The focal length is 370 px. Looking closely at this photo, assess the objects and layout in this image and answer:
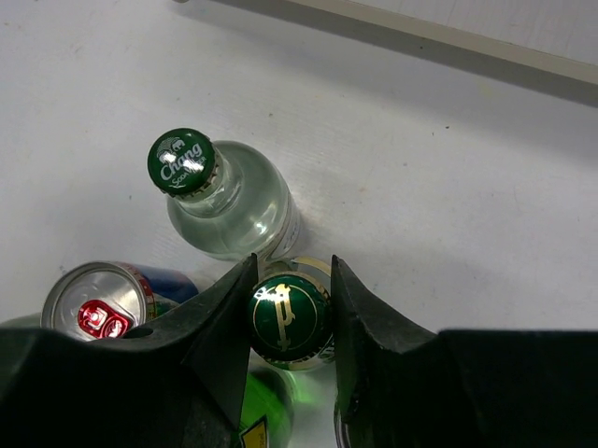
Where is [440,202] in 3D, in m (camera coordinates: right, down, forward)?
(0.108, -0.016, 0.295)

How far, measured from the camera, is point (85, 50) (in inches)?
13.88

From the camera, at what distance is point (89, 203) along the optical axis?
323 mm

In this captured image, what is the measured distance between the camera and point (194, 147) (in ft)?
0.456

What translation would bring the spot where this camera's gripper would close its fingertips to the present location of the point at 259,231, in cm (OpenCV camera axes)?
(-1.9, -1.4, 4.1)

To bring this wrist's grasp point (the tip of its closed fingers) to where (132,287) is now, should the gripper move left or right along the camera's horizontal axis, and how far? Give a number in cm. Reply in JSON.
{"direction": "left", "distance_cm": 7.6}

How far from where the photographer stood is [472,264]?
0.930ft

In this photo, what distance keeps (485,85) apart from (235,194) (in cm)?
25.3

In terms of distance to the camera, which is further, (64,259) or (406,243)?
(64,259)

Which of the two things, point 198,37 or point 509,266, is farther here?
point 198,37

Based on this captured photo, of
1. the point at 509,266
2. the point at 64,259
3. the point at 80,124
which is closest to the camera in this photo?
the point at 509,266

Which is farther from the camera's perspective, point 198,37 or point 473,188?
point 198,37

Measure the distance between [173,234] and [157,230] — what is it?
0.015m

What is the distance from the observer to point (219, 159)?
0.474ft

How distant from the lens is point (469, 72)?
12.30 inches

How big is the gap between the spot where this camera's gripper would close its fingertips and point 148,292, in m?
0.077

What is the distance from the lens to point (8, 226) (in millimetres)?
326

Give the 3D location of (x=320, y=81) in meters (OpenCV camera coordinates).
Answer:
(0.013, -0.124, 0.323)

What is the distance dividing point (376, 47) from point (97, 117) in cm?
26.3

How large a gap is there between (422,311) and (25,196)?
1.184ft

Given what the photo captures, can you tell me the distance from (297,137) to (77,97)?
0.711 ft

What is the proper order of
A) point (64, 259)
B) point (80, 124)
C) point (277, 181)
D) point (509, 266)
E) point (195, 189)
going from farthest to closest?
1. point (80, 124)
2. point (64, 259)
3. point (509, 266)
4. point (277, 181)
5. point (195, 189)

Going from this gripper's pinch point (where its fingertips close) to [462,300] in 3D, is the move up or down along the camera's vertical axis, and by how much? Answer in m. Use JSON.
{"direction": "down", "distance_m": 0.041}

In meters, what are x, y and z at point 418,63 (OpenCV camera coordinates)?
(0.098, -0.138, 0.318)

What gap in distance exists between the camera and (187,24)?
1.139 feet

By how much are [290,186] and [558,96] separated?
0.236m

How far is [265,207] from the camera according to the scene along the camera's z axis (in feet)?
0.623
